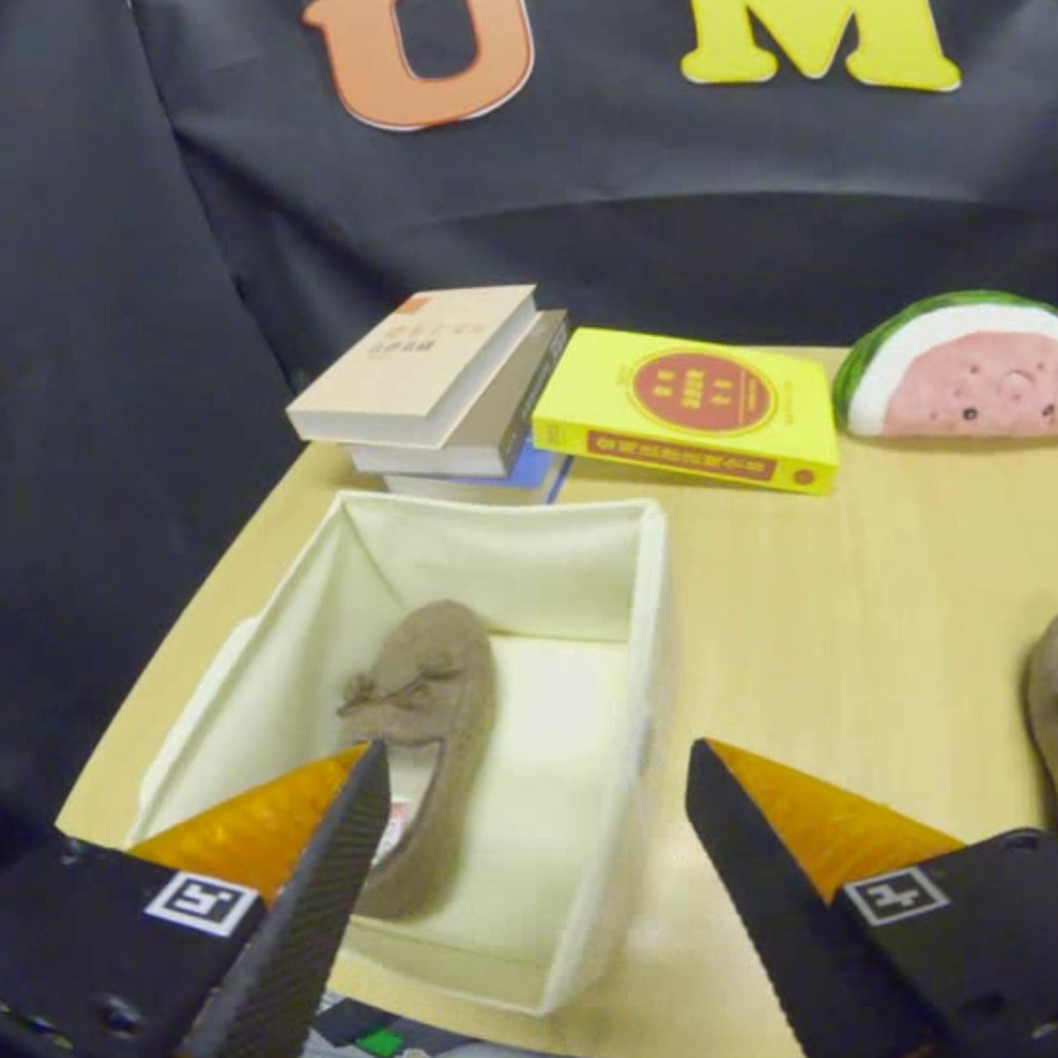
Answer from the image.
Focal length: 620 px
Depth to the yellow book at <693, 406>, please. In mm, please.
~537 mm
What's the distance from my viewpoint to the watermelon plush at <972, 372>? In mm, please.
~456 mm
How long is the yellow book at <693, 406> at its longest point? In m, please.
~0.265 m
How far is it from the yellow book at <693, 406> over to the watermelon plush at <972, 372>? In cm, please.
~27.1 cm
